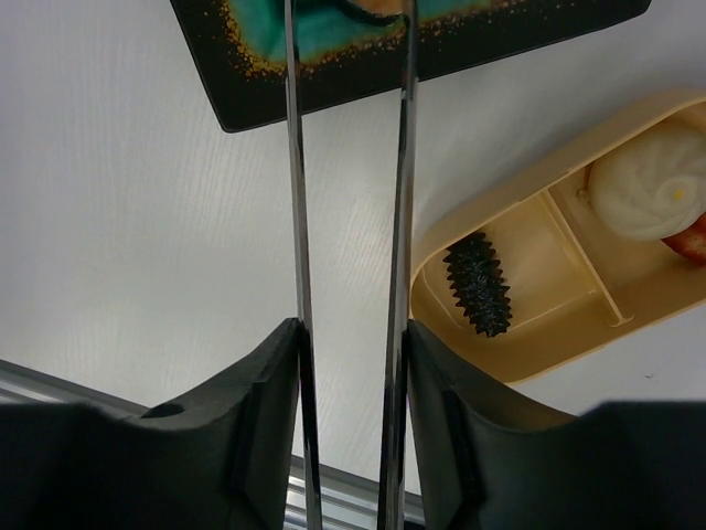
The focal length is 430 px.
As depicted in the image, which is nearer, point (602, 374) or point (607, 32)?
point (607, 32)

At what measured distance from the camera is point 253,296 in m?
0.298

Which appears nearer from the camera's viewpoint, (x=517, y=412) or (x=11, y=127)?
(x=517, y=412)

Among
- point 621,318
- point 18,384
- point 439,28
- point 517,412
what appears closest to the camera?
point 517,412

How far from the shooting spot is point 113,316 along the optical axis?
321 millimetres

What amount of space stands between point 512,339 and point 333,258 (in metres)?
0.126

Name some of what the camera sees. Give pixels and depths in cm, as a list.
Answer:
- white bun (651, 193): 20.3 cm
- teal plate (331, 94): 21.4 cm

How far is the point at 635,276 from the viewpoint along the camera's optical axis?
10.05 inches

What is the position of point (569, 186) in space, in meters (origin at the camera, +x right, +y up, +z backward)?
(0.118, 0.046, -0.238)

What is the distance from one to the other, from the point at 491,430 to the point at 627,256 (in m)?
0.250

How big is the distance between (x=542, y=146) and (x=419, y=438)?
186mm

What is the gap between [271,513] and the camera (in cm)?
9.0

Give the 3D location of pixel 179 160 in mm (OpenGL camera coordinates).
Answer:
(-107, 66, -259)

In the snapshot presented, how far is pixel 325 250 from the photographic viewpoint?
275mm

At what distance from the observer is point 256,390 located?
0.084 meters

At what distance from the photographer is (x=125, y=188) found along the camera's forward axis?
271 millimetres

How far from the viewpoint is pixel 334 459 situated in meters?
0.367

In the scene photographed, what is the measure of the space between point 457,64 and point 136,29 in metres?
0.170
